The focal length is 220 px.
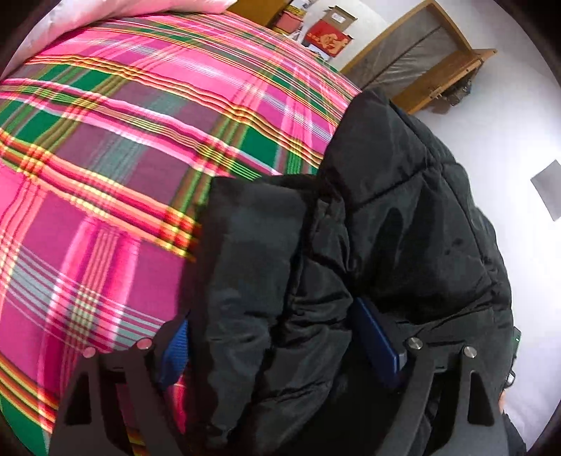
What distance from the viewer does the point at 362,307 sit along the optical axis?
0.312ft

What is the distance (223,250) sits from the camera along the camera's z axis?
0.293ft

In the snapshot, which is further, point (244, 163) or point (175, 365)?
point (244, 163)

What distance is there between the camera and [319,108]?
314 millimetres

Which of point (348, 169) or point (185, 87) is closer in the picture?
point (348, 169)

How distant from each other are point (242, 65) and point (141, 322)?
0.35 metres

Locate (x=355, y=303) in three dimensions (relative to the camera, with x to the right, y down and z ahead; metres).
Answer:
(0.040, 0.032, 0.102)

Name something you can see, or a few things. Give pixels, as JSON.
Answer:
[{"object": "black puffy jacket", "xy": [403, 218]}, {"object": "pale pink pillow", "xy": [140, 7]}]

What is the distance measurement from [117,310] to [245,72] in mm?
317

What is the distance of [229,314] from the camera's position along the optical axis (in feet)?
0.28

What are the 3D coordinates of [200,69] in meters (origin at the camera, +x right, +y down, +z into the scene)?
(-0.092, -0.204, 0.185)

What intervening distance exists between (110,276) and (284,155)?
0.17 m

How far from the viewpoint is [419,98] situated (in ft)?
4.67

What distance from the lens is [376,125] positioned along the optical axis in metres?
0.10

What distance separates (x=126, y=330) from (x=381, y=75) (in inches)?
125.10

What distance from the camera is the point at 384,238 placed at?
10.1cm

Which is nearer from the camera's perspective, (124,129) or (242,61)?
(124,129)

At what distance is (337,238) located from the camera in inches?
3.82
